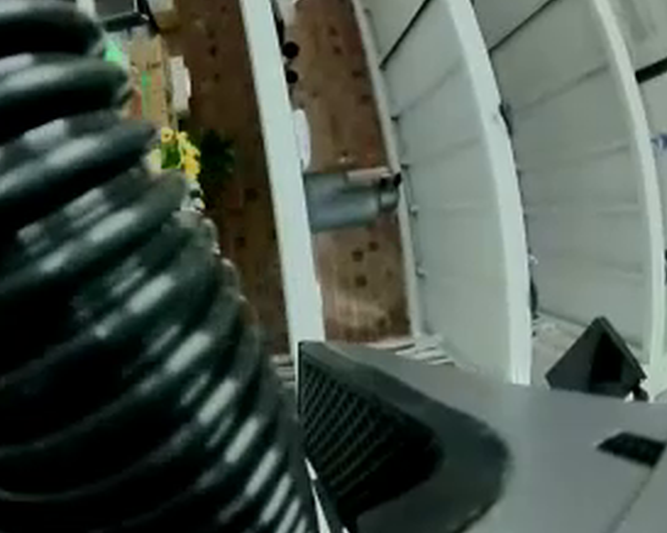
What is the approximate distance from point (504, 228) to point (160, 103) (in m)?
0.92

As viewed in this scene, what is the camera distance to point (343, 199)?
0.79 metres

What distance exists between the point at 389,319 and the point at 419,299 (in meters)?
0.15

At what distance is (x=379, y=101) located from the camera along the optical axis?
1.28 meters

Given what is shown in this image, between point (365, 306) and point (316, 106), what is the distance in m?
0.75

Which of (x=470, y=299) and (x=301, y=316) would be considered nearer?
(x=301, y=316)

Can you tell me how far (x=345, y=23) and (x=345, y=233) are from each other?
2.664ft

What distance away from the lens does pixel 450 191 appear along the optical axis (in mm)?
1005

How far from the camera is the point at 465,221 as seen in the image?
37.85 inches

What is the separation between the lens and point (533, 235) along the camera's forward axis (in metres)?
1.35

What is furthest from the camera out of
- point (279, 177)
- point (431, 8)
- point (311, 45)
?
point (311, 45)

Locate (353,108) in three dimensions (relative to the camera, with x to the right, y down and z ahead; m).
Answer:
(0.096, -0.572, 1.324)

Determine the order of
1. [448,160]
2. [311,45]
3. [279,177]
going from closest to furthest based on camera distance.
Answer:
[279,177] → [448,160] → [311,45]

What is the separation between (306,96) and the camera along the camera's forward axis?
128.8 centimetres

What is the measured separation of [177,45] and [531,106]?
1.31 m

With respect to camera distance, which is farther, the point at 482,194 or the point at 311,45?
the point at 311,45

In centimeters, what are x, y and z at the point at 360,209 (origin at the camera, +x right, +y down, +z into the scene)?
(6.0, -12.1, 81.5)

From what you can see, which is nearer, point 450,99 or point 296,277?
point 296,277

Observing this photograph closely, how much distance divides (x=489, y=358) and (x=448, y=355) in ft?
0.85

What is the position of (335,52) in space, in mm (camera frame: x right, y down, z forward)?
(51, -795, 1280)

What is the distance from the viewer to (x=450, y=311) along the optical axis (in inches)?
44.95

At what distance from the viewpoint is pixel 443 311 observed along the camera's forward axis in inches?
47.13

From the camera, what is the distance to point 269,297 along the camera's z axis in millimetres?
1371
